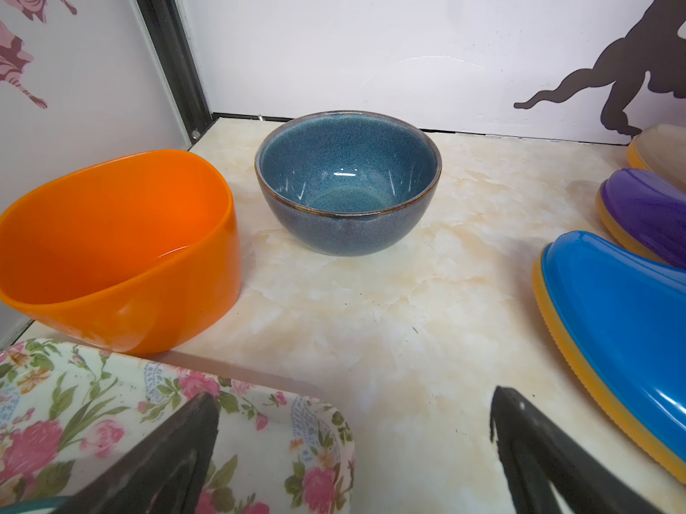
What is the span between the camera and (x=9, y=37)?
0.227 meters

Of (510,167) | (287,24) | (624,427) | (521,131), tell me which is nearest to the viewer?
(624,427)

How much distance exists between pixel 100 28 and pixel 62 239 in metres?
0.245

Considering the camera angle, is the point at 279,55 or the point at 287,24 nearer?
the point at 287,24

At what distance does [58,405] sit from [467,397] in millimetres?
231

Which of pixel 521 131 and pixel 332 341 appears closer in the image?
pixel 332 341

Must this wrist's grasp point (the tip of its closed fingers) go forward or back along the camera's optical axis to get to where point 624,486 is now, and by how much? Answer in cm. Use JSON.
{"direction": "back", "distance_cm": 3.8}

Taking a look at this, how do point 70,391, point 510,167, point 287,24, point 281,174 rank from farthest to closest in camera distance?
point 287,24 → point 510,167 → point 281,174 → point 70,391

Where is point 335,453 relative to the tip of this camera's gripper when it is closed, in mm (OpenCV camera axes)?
(-7, 45, 51)

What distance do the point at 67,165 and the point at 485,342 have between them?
15.51 inches

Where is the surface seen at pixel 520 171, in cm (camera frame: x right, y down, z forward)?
(20.6, -9.3, 32.6)

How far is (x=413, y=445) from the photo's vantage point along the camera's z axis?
15.7cm

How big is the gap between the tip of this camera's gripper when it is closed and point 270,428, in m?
0.084

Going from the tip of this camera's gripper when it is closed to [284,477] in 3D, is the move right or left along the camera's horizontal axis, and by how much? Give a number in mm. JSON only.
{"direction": "left", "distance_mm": 31}

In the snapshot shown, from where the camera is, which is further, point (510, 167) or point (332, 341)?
point (510, 167)

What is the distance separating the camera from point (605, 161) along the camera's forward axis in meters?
0.341

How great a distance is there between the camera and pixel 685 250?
0.205 m

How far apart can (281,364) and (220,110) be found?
1.319 feet

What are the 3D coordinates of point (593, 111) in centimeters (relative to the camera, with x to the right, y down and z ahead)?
(34.7, -18.9, 38.1)

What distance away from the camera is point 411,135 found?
24.4cm

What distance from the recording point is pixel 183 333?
18.6 centimetres

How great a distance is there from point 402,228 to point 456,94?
0.289m

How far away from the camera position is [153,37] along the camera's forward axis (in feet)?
1.141

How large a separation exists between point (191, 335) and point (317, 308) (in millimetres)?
83

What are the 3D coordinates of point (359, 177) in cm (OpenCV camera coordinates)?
(1.7, -7.2, 27.5)

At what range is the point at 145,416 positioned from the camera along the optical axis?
163 mm

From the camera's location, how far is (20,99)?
23.9 centimetres
